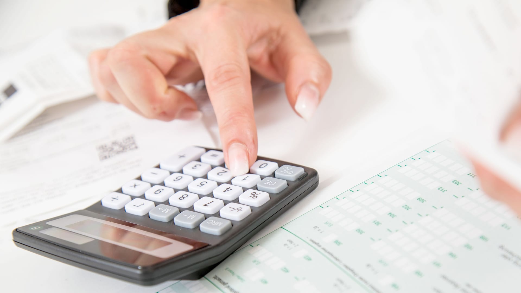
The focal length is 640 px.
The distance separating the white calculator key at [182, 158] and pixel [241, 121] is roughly 3.7 cm.
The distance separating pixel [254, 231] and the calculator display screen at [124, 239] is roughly 5.6 cm.
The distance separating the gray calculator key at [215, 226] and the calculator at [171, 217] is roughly 2.7 cm.
